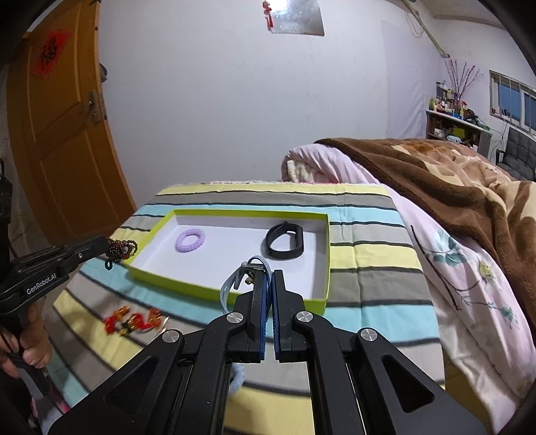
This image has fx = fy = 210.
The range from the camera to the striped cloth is 21.0 centimetres.
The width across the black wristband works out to 5.2 centimetres.
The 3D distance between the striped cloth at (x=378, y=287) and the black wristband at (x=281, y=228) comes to 16.2 centimetres.
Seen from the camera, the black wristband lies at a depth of 30.8 centimetres.
